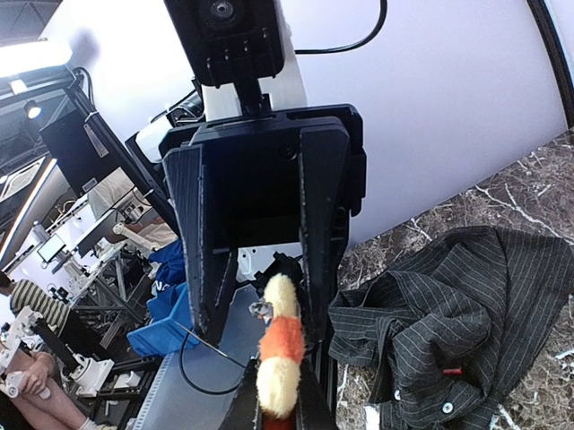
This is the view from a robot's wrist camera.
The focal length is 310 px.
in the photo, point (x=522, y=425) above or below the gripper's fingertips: Below
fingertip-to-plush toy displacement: Right 0.0cm, then up 2.3cm, then back 0.8cm
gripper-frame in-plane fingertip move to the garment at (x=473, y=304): Right 23.1cm, then down 14.1cm
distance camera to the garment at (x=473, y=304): 30.8cm
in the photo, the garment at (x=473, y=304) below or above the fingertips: Above
